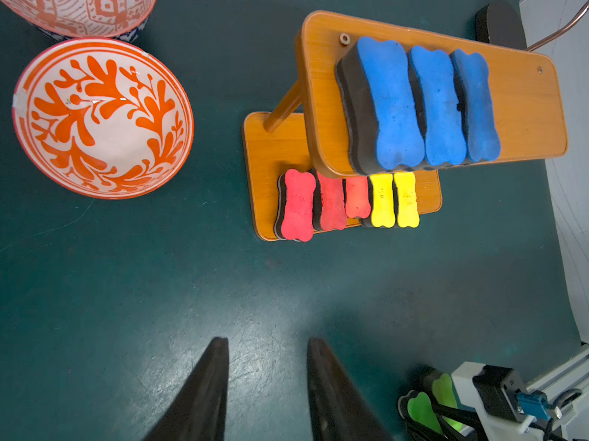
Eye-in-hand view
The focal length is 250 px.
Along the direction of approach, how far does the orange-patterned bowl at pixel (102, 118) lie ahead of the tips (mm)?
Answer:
Approximately 165 millimetres.
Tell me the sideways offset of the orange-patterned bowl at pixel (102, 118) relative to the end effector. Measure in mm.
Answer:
144 millimetres to the left.
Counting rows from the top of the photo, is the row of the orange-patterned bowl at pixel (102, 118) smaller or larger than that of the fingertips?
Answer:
Smaller.
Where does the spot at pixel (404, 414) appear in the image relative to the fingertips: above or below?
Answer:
Below.
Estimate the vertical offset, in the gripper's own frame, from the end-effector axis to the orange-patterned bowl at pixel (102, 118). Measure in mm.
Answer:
60 millimetres up.
